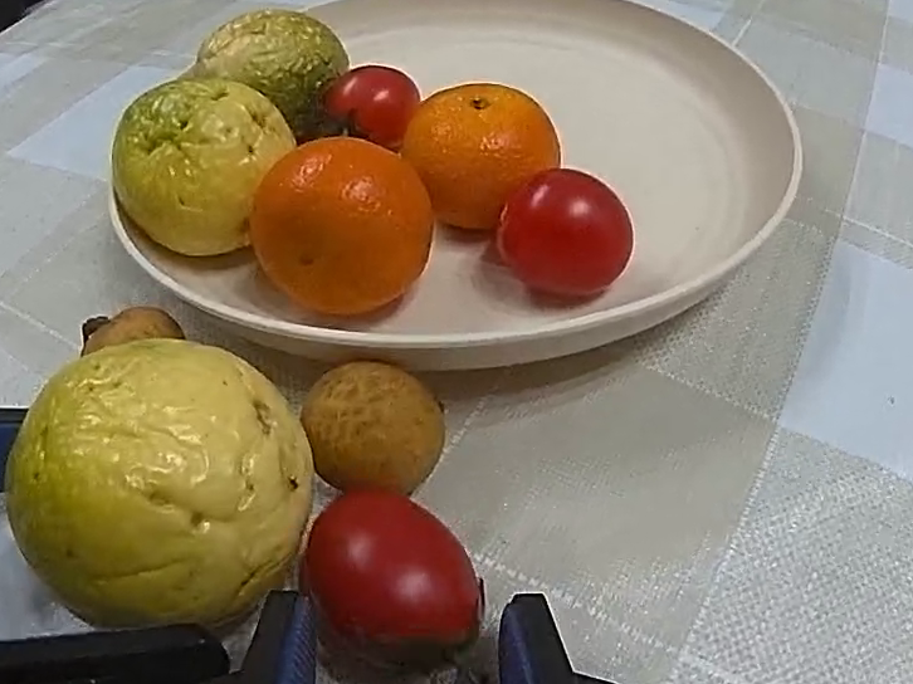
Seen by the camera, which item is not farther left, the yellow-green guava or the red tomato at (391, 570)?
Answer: The red tomato
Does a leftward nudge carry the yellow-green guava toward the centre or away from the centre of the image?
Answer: Away from the centre
